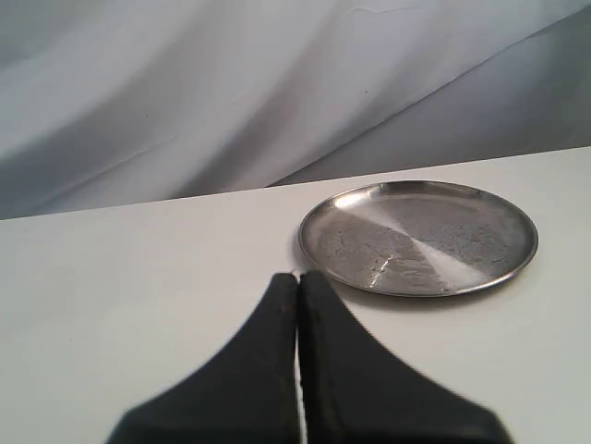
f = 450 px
1. What distance separates the plate at x=417, y=237 from the spot at pixel x=380, y=220 in centimetres? Roughly is fine. Use a full sentence.
The segment joining the plate at x=417, y=237 and the spot at pixel x=380, y=220 has a length of 6 centimeters.
2. Let me know whether the plate at x=417, y=237 is farther from the camera than 100 centimeters.
no
3. State how much farther from the camera the spot at pixel x=389, y=239 is than the spot at pixel x=135, y=319. I need it in centimetres. Roughly is fine. Use a full sentence.
The range offset of the spot at pixel x=389, y=239 beyond the spot at pixel x=135, y=319 is 7 centimeters.
4. How far from the camera would you say the spot at pixel x=376, y=47 is in centimetres? Roughly is fine. Use a full sentence.
The range from the camera to the spot at pixel x=376, y=47 is 88 centimeters.
